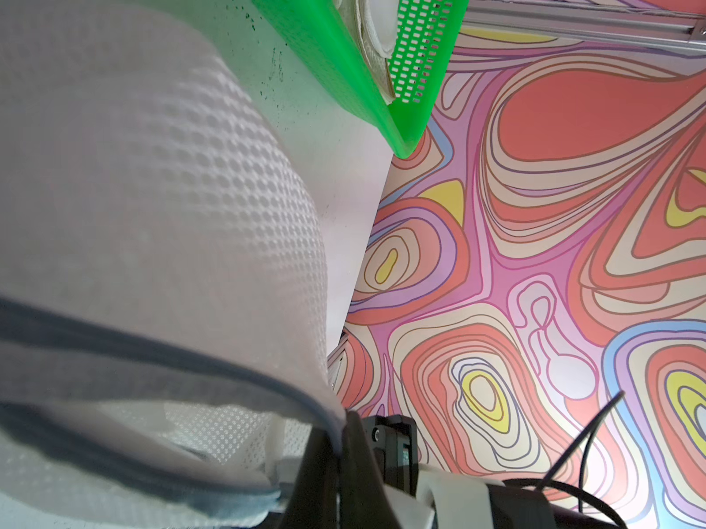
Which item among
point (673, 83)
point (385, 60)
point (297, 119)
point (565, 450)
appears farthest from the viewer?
point (565, 450)

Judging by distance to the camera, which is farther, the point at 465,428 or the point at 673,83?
the point at 465,428

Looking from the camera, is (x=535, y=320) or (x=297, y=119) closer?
(x=297, y=119)

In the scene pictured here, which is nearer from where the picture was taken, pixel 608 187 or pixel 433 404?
pixel 608 187

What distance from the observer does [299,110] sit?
0.948 ft

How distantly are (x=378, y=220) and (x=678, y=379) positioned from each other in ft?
2.075

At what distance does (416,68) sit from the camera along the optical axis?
0.362m

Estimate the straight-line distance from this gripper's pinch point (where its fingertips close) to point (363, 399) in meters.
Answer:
0.803

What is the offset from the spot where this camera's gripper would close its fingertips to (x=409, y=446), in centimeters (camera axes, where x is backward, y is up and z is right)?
(-11.1, -6.8, 4.3)

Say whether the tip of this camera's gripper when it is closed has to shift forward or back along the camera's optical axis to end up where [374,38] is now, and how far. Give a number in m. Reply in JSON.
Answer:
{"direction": "forward", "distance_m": 0.182}

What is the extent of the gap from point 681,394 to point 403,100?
0.708m

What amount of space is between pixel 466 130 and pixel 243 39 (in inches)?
21.84

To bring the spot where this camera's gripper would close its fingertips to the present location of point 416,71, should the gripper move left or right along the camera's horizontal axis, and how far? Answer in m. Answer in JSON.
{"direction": "right", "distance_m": 0.081}

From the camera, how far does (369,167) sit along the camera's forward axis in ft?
1.726

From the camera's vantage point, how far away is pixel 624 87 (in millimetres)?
542

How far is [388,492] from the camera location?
18.6 centimetres

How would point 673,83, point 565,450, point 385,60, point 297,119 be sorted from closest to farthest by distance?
point 297,119 → point 385,60 → point 673,83 → point 565,450

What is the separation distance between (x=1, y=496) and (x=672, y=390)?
895mm

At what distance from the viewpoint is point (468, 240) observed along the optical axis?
67.0 cm

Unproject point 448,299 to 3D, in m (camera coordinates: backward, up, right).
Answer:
(-0.706, -0.076, 0.221)

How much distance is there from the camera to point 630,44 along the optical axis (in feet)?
1.724

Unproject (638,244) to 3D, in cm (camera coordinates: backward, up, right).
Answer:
(-56.6, 3.4, 51.8)

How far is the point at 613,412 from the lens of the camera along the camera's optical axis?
61.9 cm

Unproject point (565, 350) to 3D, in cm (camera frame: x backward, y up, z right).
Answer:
(-63.3, -16.5, 43.3)

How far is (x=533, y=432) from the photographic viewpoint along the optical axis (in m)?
0.683

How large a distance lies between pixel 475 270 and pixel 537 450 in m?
0.401

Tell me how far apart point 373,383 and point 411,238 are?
0.387m
